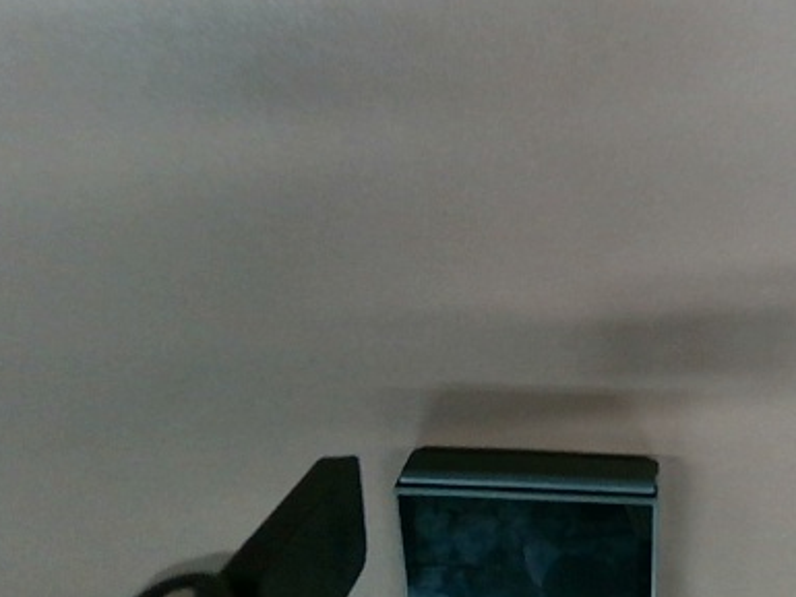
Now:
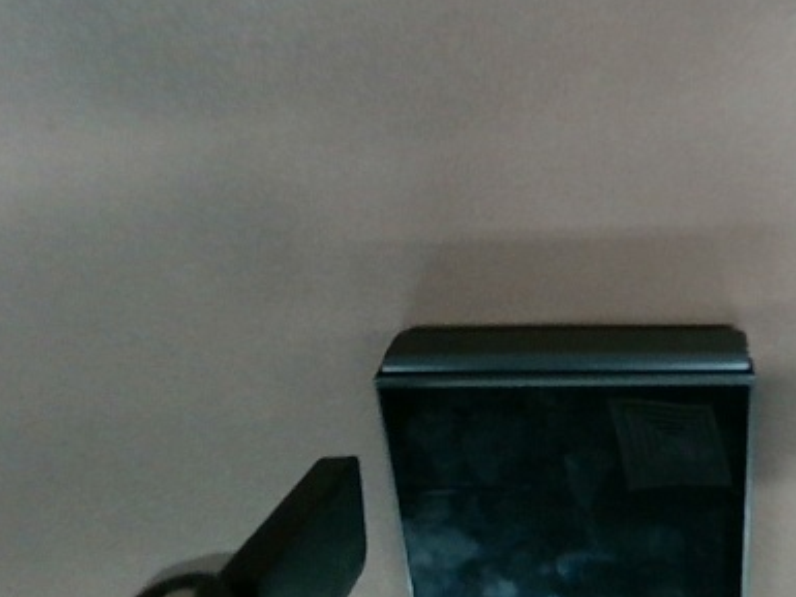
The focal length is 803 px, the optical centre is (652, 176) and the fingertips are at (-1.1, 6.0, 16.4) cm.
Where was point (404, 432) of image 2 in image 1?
[412, 525]
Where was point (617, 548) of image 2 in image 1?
out of view
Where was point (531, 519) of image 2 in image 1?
[499, 591]
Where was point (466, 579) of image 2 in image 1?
out of view
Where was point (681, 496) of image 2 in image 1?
[604, 582]
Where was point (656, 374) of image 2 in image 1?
[589, 494]
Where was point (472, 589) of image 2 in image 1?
out of view
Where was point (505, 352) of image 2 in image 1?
[486, 471]
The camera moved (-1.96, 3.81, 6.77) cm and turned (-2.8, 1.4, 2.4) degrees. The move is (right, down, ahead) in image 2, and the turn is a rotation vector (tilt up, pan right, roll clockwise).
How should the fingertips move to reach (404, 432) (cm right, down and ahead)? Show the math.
Same point in image 1: (412, 525)
Lens distortion: small
With the camera's turn undone = (412, 525) rotated by (2.8, -1.4, -2.4) degrees = (409, 492)
Disparity in y = 492 - 432 = 60 px
Pixels from centre = 492 - 176 = 316 px
Depth = (focal length * move down - pixels from centre * move ahead) / disparity = (803 * 3.81 - 316 * 6.77) / 60 = (3059.43 - 2139.32) / 60 = 920.11 / 60 = 15.3 cm
Right of the camera = (x - centre x) * depth / focal length = (404 - 652) * 15.3 / 803 = -4.7 cm
Down from the camera = (y - centre y) * depth / focal length = (432 - 176) * 15.3 / 803 = 4.9 cm
Offset = (right, down, depth) - fingertips = (-4.7, 4.9, 15.3) - (-1.1, 6.0, 16.4) = (-3.6, -1.1, -1.1) cm
Between the fingers? maybe
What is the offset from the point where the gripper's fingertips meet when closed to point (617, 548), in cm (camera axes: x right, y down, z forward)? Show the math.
Same point in image 1: out of view, so can't triangulate
Estimated depth ≈ 16.0 cm
Right of the camera = (x - centre x) * depth / focal length = (617 - 652) * 16.0 / 803 = -0.7 cm
Down from the camera = (y - centre y) * depth / focal length = (548 - 176) * 16.0 / 803 = 7.4 cm
Offset = (right, down, depth) - fingertips = (-0.7, 7.4, 16.0) - (-1.1, 6.0, 16.4) = (0.4, 1.4, -0.4) cm
Between the fingers? maybe
